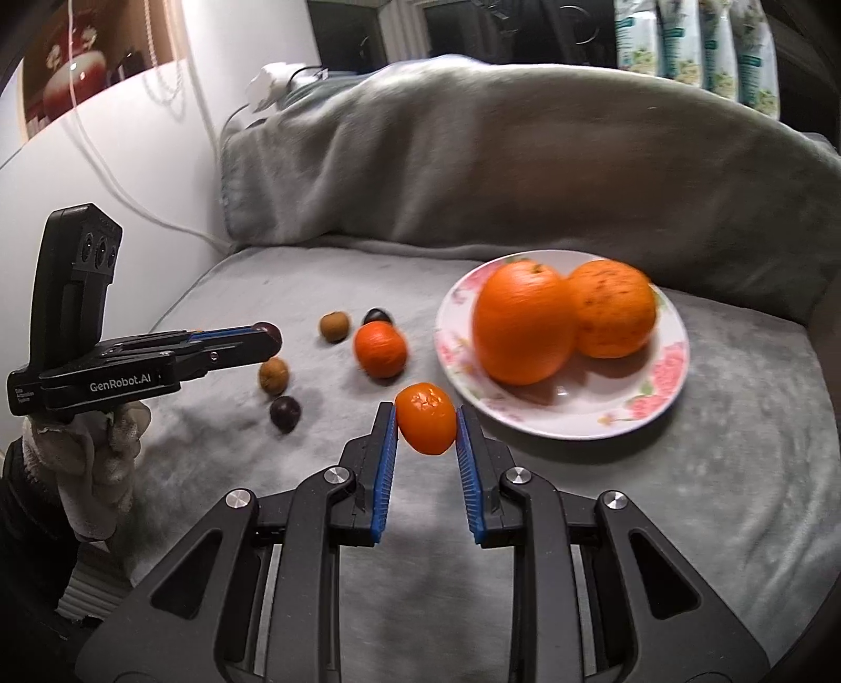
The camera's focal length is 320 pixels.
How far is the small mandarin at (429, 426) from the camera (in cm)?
12.4
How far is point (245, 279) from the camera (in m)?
0.40
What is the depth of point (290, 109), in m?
0.28
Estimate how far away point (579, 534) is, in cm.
6.1
